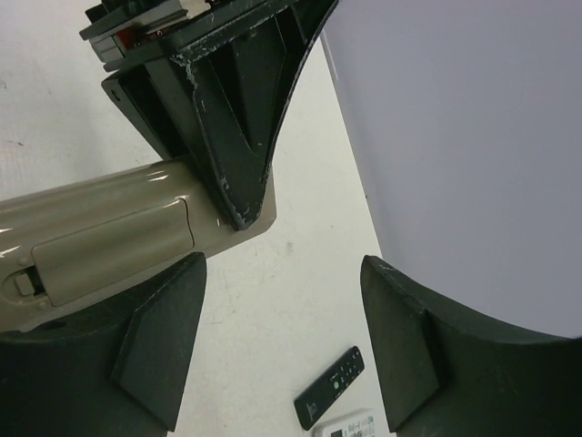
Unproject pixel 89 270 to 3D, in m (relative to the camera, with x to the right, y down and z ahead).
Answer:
(-0.070, 0.019, 0.125)

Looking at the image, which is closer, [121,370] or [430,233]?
[121,370]

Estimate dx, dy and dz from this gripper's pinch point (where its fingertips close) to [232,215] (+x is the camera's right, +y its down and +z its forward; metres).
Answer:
(-0.022, -0.020, 0.008)

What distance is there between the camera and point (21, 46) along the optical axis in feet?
1.027

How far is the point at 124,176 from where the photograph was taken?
13.7cm

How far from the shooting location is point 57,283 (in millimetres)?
118

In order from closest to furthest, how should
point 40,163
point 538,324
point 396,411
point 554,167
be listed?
point 396,411 < point 40,163 < point 554,167 < point 538,324

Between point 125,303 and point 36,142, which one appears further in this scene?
point 36,142

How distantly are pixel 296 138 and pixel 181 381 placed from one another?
19.99 inches

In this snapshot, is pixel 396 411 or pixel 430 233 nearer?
pixel 396 411

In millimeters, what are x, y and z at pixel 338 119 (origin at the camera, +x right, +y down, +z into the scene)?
(99, -194, 711)

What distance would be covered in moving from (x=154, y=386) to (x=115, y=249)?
0.056m

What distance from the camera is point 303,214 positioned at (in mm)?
551

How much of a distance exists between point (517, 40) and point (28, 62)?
641 millimetres

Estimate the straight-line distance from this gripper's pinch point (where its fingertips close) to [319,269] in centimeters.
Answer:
40.5

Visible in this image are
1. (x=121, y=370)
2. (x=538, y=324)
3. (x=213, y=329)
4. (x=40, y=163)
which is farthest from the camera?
(x=538, y=324)

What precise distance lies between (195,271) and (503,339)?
0.103 m

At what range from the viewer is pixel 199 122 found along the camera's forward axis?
0.124 m

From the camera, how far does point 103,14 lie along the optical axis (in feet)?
0.458

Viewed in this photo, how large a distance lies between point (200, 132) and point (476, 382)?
0.110 metres

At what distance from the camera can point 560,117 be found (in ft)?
1.701

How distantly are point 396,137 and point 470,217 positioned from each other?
20.3 cm

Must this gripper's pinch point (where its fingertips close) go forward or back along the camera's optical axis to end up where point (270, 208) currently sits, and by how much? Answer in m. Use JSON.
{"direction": "forward", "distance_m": 0.035}

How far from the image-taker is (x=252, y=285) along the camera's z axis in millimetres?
441

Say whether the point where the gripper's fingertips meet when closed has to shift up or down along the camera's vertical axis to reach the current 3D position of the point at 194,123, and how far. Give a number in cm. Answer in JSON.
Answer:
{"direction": "up", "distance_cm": 5.2}

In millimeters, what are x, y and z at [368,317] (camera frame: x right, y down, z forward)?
(30, 38, 136)

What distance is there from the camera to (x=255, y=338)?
16.65 inches
